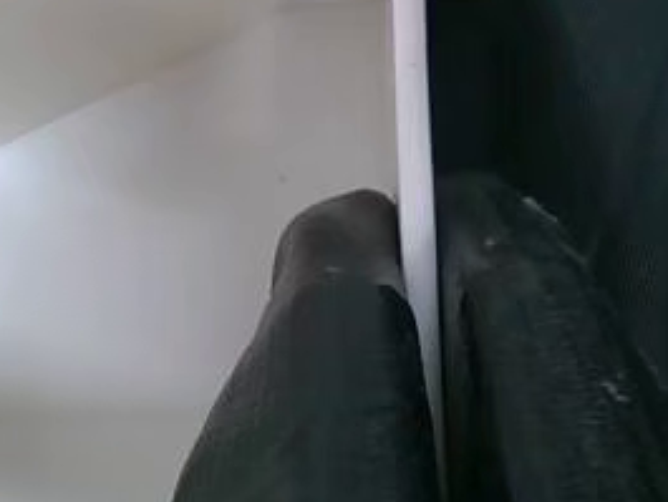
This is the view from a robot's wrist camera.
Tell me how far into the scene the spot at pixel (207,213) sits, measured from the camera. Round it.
13cm or so.
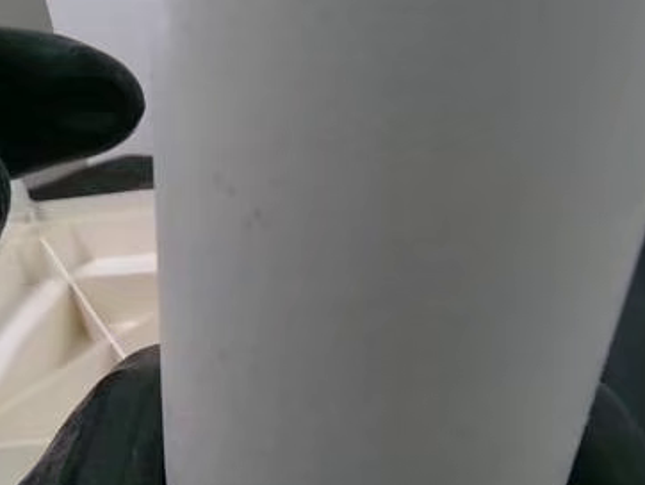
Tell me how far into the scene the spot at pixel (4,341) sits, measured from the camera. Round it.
43cm or so.
